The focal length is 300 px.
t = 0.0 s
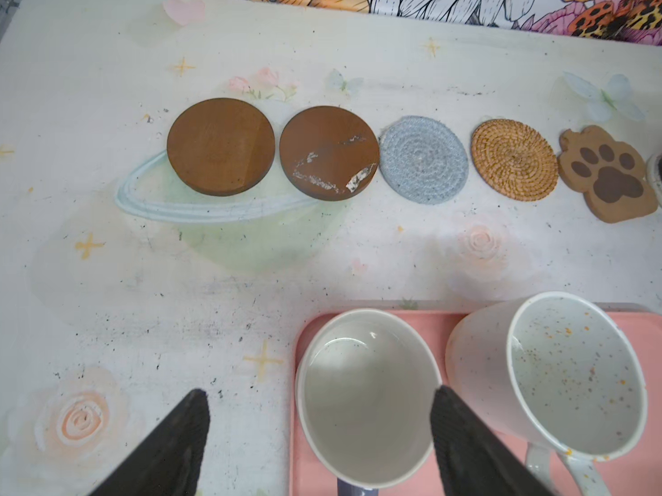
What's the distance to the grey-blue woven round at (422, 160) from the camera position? 34.0cm
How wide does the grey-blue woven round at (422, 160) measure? 10.4cm
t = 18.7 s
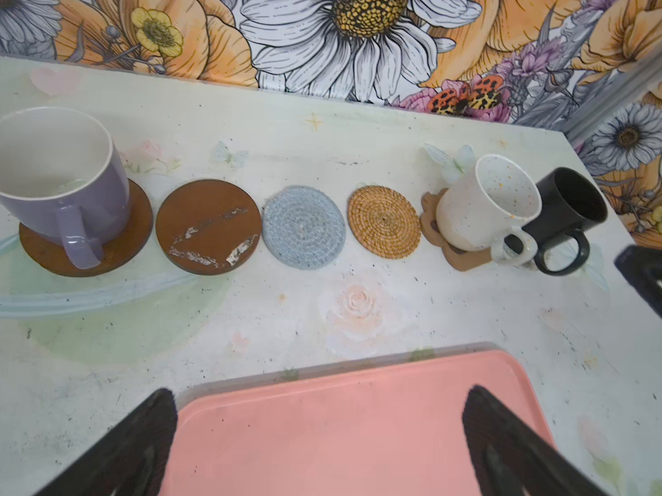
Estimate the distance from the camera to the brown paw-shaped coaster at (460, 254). 41.5cm
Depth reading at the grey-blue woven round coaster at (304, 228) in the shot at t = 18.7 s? 36.7cm
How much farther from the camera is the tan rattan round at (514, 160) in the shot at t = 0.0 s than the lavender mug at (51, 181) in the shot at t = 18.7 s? 7.2cm
